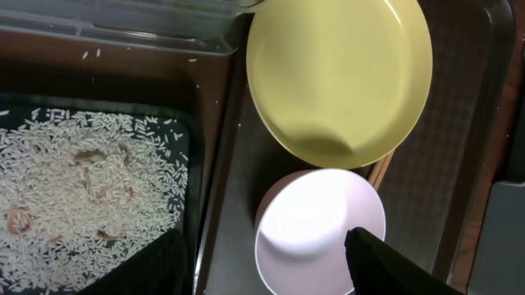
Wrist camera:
the black tray at column 20, row 101 left/right from fingers (mm; use signs: + is right):
-171
end effector approach offset of the rice at column 111, row 193 (mm):
99
side offset from the fingertips to the rice at column 111, row 193 (mm; positive means right):
-119
the black tray at column 20, row 101 approach-axis distance ahead of gripper (mm):
110
